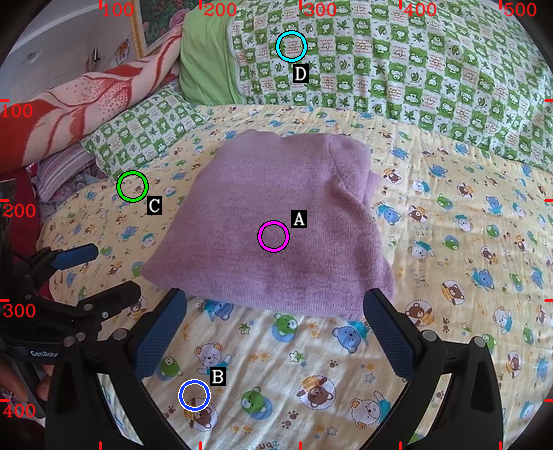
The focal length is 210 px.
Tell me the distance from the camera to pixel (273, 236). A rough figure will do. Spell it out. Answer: one hundred sixty-nine millimetres
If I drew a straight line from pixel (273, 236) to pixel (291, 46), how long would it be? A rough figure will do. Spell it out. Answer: four hundred seventy-two millimetres
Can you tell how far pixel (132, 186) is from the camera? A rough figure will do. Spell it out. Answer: four hundred twenty-one millimetres
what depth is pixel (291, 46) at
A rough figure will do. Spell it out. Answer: three hundred sixty-one millimetres
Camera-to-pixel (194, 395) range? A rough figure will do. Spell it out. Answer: one hundred thirty millimetres
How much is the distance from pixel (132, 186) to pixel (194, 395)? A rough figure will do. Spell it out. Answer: four hundred sixty-six millimetres
